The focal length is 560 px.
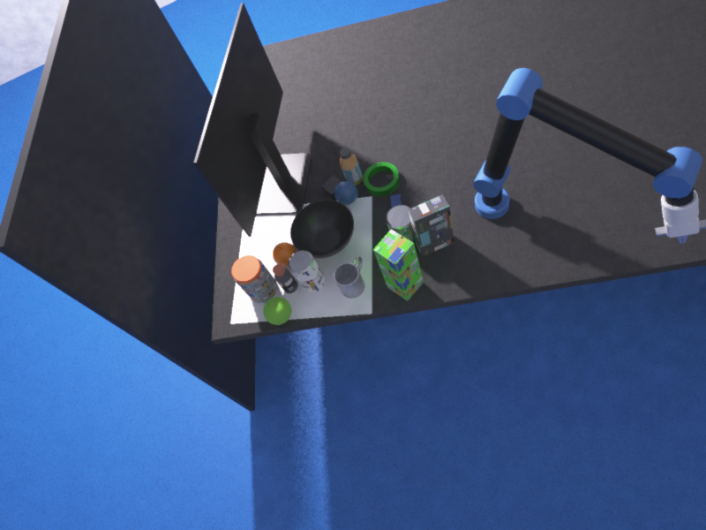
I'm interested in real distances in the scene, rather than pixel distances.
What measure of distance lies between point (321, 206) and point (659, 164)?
0.84 meters

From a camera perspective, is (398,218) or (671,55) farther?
(671,55)

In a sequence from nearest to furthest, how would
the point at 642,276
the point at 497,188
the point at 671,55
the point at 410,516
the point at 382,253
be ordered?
the point at 382,253 → the point at 497,188 → the point at 671,55 → the point at 410,516 → the point at 642,276

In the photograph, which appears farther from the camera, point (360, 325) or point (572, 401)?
point (360, 325)

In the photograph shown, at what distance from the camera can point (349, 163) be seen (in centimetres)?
156.7

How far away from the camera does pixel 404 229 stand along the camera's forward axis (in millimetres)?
1419

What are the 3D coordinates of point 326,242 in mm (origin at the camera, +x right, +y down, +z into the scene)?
(-73, -63, 1569)

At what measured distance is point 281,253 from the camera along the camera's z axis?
4.975 feet

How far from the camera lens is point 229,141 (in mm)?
1364

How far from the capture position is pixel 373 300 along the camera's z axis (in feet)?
4.78

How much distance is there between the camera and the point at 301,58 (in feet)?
6.41

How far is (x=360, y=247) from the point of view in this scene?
5.059 feet

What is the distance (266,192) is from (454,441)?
3.382 ft

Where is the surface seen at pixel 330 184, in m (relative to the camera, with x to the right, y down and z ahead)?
(-0.065, -0.235, 1.632)

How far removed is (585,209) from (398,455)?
1.02m

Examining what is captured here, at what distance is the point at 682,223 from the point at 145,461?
1.92m

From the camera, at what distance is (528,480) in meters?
1.78
